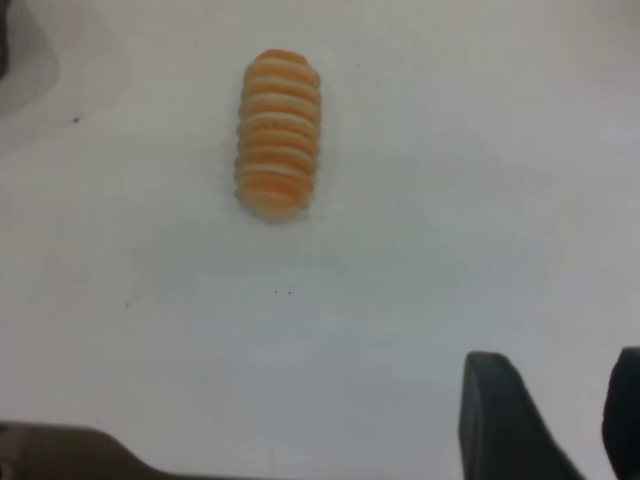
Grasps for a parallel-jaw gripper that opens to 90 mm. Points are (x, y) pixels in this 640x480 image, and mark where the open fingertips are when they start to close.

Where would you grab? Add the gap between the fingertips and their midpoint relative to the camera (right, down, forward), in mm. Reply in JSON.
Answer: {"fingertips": [[225, 137], [332, 139]], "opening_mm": 85, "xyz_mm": [-28, -85, 485]}

